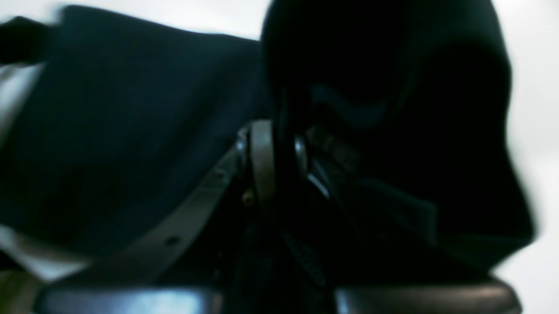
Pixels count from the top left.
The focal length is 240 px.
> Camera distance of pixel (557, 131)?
about 196 mm
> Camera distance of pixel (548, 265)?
about 170 mm
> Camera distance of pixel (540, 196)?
about 182 mm
